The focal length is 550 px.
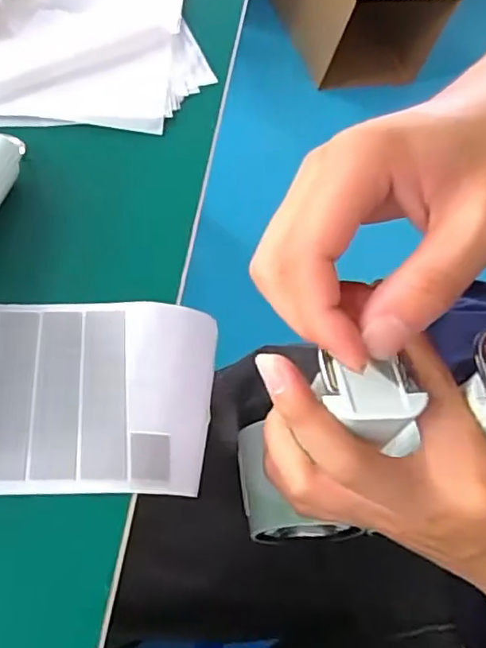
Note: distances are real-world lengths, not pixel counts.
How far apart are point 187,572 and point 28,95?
1.037 ft

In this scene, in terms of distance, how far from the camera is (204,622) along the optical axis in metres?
0.391

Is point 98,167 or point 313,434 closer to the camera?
point 313,434

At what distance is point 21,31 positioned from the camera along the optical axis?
1.114 ft

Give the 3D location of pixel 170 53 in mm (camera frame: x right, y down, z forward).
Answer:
(-53, -189, 365)

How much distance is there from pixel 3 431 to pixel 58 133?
185 mm

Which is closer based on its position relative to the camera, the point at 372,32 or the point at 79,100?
the point at 79,100

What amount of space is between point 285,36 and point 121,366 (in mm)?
1470

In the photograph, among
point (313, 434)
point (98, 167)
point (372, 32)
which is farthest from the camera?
point (372, 32)

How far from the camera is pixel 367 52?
1.516 metres

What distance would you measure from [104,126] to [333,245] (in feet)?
0.623

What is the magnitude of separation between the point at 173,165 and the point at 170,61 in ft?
0.305

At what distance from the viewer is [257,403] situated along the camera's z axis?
40.4 cm

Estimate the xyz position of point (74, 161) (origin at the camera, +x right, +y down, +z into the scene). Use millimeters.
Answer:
(-102, -97, 307)

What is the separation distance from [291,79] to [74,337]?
1.443 metres

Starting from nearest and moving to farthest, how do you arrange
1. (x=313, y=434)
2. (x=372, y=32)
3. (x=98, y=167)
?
(x=313, y=434), (x=98, y=167), (x=372, y=32)

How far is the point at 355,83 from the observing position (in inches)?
63.14

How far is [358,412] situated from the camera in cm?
23.1

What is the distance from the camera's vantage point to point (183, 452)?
0.827ft

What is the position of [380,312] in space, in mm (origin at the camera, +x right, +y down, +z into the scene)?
(44, -6, 210)

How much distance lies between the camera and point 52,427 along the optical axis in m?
0.235

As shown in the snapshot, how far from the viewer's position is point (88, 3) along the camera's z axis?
0.374 metres
